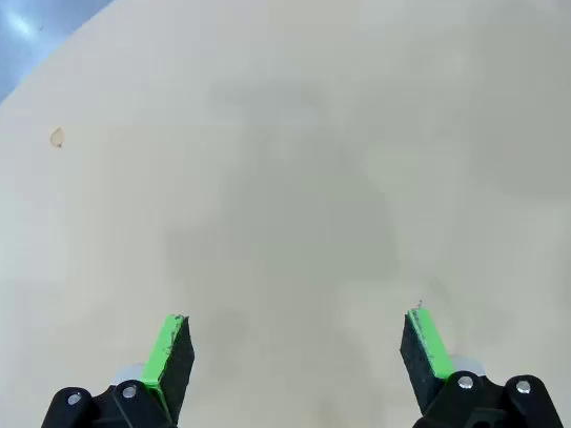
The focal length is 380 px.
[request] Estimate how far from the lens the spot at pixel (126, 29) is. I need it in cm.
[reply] 30.3
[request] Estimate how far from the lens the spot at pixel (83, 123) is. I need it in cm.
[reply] 29.5
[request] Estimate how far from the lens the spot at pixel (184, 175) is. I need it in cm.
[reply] 27.4
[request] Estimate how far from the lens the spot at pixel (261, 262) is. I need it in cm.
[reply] 25.8
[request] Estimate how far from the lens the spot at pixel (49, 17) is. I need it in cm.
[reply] 133.4
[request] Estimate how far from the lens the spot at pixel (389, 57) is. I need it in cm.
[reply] 26.4
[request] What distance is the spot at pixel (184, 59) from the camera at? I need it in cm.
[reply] 28.8
